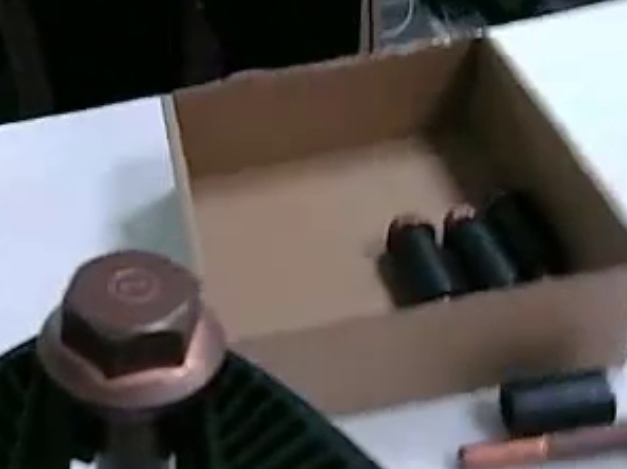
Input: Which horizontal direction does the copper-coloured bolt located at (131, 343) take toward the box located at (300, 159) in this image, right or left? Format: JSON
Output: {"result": "right"}
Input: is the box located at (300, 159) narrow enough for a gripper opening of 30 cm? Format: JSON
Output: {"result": true}
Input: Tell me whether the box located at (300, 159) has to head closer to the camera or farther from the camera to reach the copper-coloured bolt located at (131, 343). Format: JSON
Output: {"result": "closer"}
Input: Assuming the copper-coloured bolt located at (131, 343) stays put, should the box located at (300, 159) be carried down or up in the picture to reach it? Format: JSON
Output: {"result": "down"}
